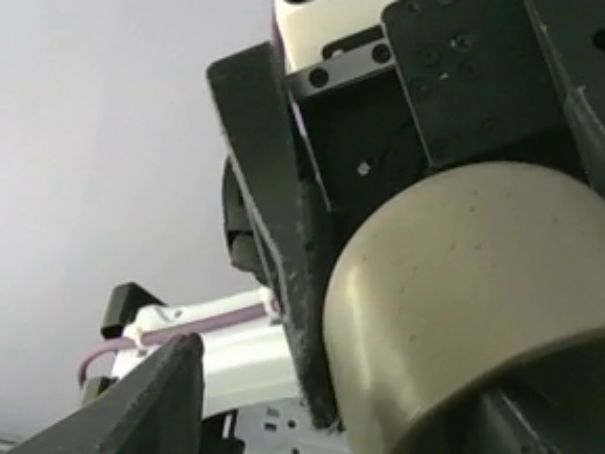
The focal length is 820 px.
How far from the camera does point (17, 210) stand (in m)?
0.849

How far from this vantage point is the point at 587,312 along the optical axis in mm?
119

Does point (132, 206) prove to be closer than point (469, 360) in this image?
No

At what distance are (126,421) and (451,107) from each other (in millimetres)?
154

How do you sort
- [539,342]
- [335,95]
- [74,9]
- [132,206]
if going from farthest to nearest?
[132,206]
[74,9]
[335,95]
[539,342]

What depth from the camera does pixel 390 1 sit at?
0.836 ft

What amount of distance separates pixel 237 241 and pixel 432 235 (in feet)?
0.630

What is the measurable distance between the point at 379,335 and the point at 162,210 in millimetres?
732

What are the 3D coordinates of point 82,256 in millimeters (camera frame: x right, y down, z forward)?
(-229, 31, 863)

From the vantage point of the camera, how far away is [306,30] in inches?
10.22

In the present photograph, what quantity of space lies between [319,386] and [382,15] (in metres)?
0.125

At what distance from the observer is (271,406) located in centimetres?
52.3

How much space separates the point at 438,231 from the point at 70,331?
0.802m

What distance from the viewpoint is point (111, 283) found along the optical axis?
870 millimetres

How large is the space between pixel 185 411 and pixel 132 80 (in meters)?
0.722

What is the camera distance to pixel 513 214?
0.450 feet

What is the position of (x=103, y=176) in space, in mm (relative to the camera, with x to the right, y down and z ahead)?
(-201, -51, 840)

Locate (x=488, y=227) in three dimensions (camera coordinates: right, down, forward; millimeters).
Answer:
(31, 0, 136)

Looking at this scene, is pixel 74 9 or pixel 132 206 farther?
pixel 132 206

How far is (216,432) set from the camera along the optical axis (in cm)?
50.8

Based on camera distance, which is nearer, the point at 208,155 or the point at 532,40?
the point at 532,40

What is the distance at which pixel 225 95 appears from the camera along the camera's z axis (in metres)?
0.228

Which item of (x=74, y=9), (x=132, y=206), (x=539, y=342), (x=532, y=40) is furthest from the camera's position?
(x=132, y=206)
